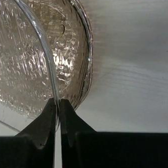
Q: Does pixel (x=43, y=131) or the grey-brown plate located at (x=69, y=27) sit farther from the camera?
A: the grey-brown plate located at (x=69, y=27)
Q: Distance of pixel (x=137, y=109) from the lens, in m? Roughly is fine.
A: 0.20 m
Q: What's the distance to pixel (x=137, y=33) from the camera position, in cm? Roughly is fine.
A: 17 cm
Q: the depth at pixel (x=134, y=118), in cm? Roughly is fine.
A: 21 cm
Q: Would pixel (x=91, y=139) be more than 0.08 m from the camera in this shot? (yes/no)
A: no
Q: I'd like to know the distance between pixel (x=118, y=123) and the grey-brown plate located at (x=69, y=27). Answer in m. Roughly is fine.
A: 0.11 m
